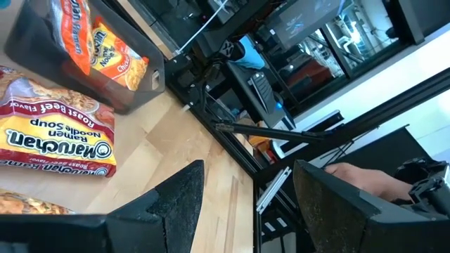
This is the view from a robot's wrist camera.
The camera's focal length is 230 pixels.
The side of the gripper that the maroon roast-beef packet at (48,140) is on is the left.
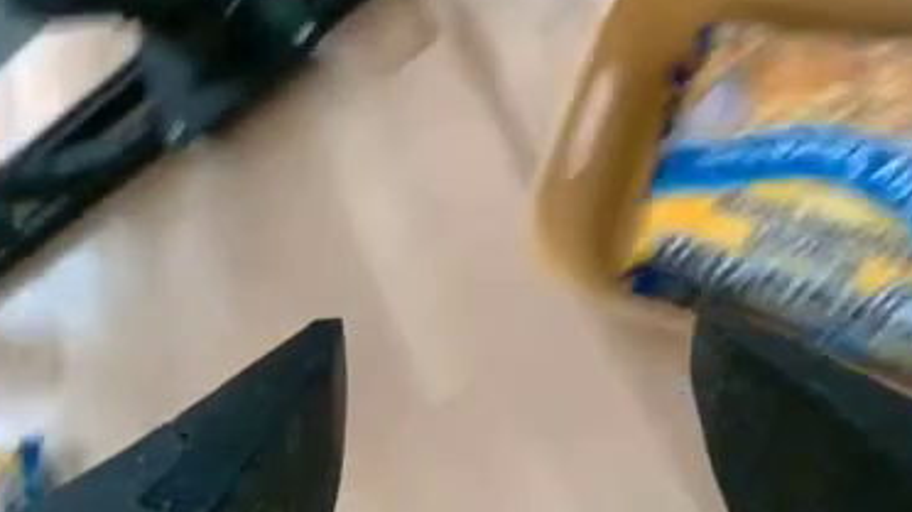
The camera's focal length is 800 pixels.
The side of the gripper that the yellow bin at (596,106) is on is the right.
